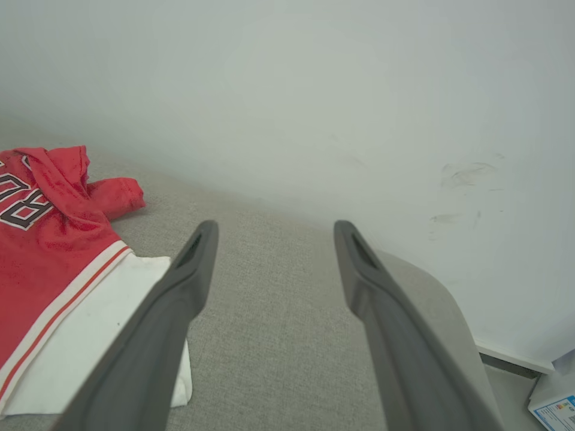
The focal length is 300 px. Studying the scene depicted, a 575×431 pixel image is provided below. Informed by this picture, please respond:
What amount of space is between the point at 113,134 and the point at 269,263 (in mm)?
461

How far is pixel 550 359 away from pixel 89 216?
1.05 meters

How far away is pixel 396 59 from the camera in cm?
43.5

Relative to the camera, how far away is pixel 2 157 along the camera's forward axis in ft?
0.89

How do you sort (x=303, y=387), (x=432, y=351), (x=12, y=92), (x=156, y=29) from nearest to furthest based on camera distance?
1. (x=432, y=351)
2. (x=303, y=387)
3. (x=156, y=29)
4. (x=12, y=92)

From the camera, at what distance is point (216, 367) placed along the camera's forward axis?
0.803 feet

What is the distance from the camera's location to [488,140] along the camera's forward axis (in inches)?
18.78

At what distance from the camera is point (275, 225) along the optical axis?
16.68 inches

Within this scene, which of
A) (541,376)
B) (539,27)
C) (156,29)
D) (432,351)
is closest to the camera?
(432,351)

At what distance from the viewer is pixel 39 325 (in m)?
0.22

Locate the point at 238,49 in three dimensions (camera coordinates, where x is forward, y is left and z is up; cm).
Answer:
(45.9, 7.9, 26.6)

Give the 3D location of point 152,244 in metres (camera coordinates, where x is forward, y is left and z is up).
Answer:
(0.316, 0.149, -0.032)

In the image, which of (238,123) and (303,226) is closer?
(303,226)

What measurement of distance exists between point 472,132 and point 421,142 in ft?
0.25

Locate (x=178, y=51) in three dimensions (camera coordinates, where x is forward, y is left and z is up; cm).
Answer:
(47.2, 18.1, 27.4)

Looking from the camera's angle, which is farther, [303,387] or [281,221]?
[281,221]

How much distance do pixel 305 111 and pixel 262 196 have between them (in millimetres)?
193

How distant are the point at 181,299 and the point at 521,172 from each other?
60.1 cm

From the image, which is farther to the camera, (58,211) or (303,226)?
(303,226)

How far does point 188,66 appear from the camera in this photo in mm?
483

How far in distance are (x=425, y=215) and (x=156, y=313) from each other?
58.4cm

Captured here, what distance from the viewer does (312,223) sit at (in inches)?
24.55

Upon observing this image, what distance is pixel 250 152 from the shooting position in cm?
55.5
